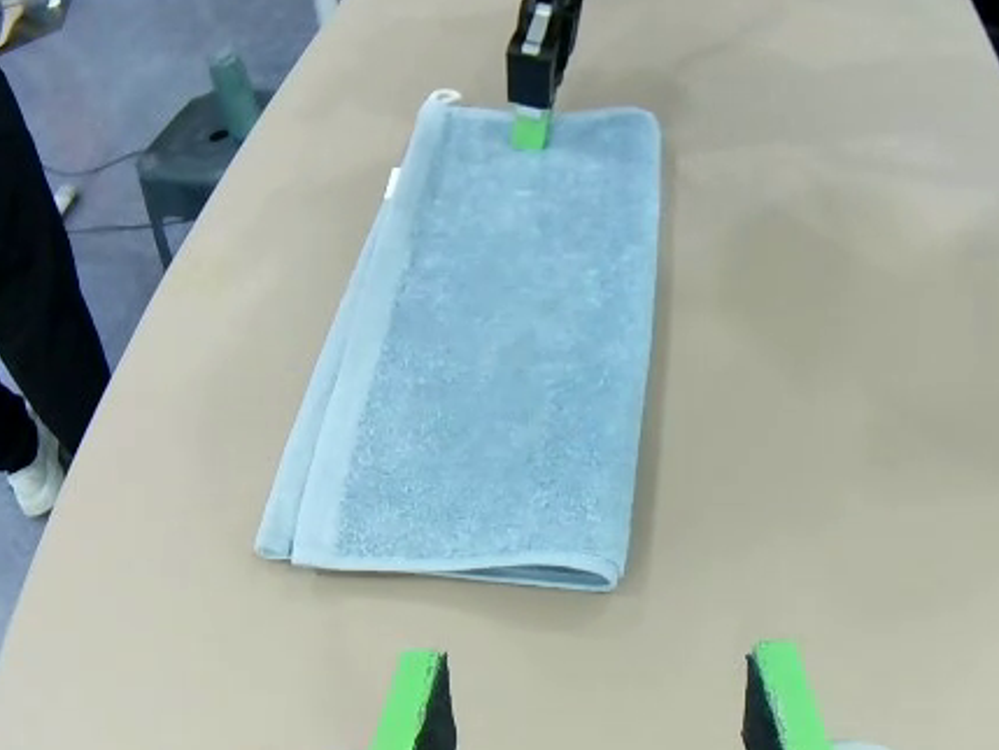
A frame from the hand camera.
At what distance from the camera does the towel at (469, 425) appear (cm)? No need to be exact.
approximately 43 cm
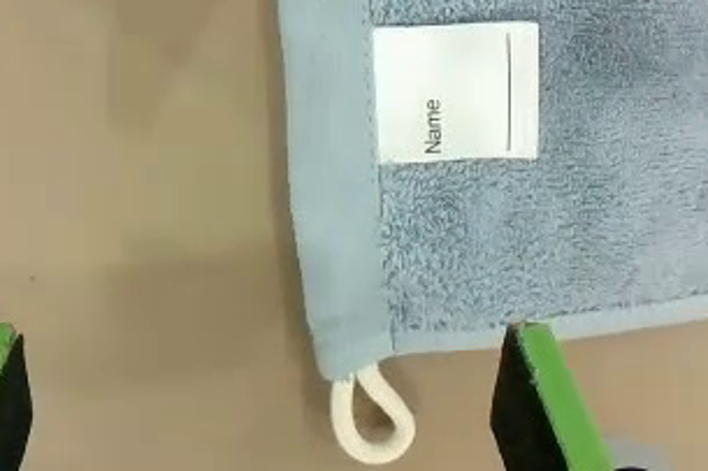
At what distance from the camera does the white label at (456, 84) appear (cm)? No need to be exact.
approximately 17 cm
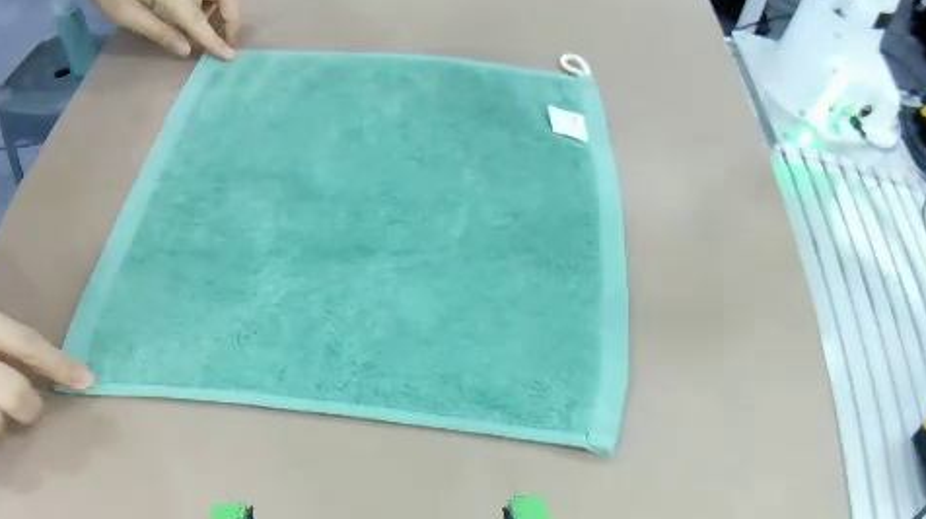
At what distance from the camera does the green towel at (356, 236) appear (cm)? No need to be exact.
approximately 46 cm
